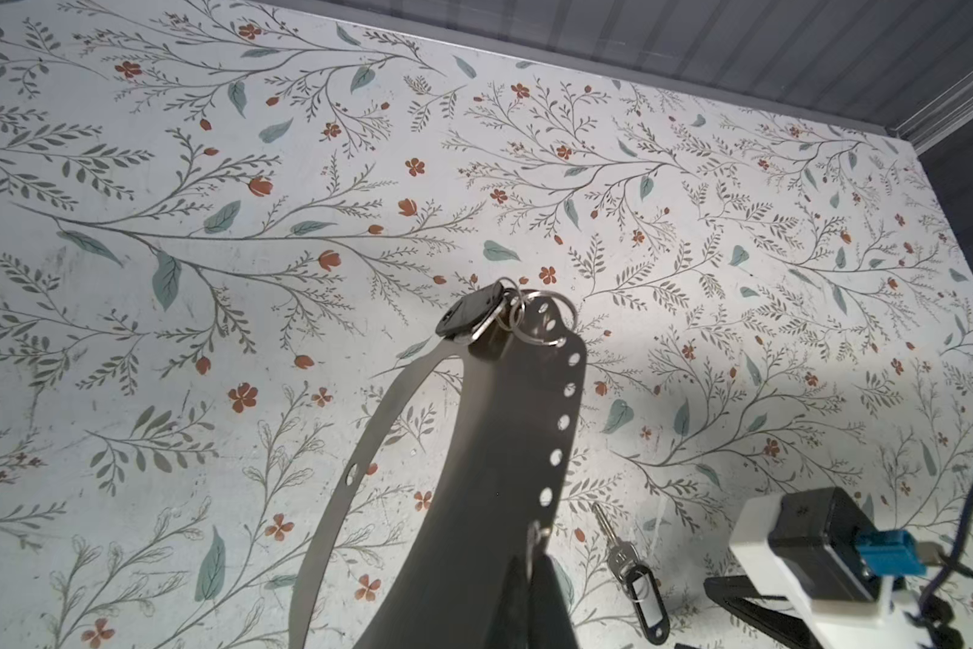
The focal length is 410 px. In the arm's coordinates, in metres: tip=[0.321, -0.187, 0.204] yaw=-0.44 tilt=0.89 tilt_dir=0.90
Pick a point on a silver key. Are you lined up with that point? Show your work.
Silver key: at (621, 550)
Where the gripper would land if lowered vertically: (442, 548)
Error right in the picture ≈ 0.127 m
Error up in the picture ≈ -0.003 m
Picture right, in the arm's axes = (cos(yaw), sin(yaw)) = (cos(-0.44), sin(-0.44)) = (0.905, -0.426)
Picture up, in the arm's axes = (-sin(yaw), cos(yaw)) = (0.426, 0.905)
Move = error right × picture right + error up × picture up = 0.127 × (0.905, -0.426) + (-0.003) × (0.426, 0.905) = (0.114, -0.057) m
Goal = tip + move = (0.321, -0.187) + (0.114, -0.057) = (0.435, -0.244) m
Distance to move = √(0.114² + (-0.057)²) = 0.127 m
Lined up (within 0.02 m)? 0.127 ≥ 0.02, so no
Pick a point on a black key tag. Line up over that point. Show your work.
Black key tag: at (641, 588)
Where the gripper would land if lowered vertically: (442, 548)
Error right in the picture ≈ 0.141 m
Error up in the picture ≈ -0.027 m
Picture right, in the arm's axes = (cos(yaw), sin(yaw)) = (cos(-0.44), sin(-0.44)) = (0.905, -0.426)
Picture up, in the arm's axes = (-sin(yaw), cos(yaw)) = (0.426, 0.905)
Move = error right × picture right + error up × picture up = 0.141 × (0.905, -0.426) + (-0.027) × (0.426, 0.905) = (0.116, -0.085) m
Goal = tip + move = (0.321, -0.187) + (0.116, -0.085) = (0.437, -0.272) m
Distance to move = √(0.116² + (-0.085)²) = 0.144 m
Lined up already (within 0.02 m)? 0.144 ≥ 0.02, so no
